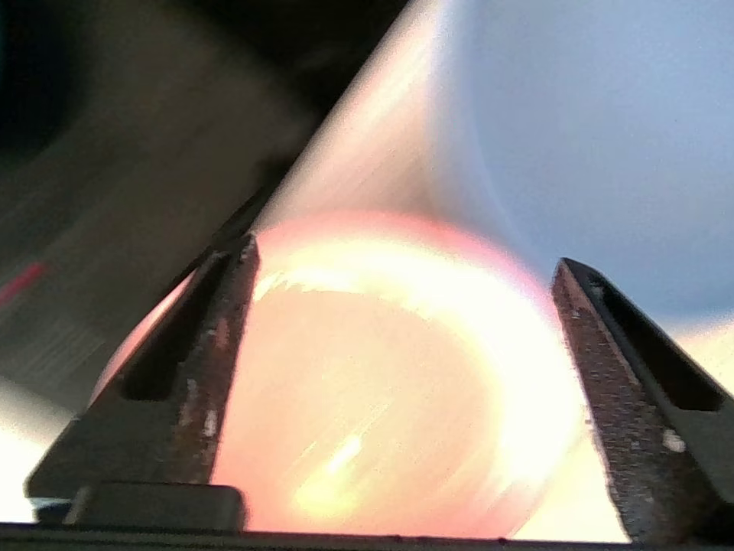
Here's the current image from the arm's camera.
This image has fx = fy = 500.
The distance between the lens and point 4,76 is 19 cm.
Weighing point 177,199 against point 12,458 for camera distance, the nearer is point 177,199.
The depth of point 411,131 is 22 cm.
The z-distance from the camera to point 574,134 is 21 cm.
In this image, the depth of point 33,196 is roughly 20 cm.
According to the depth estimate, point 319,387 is 26 cm from the camera.
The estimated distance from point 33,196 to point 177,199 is 6 cm.
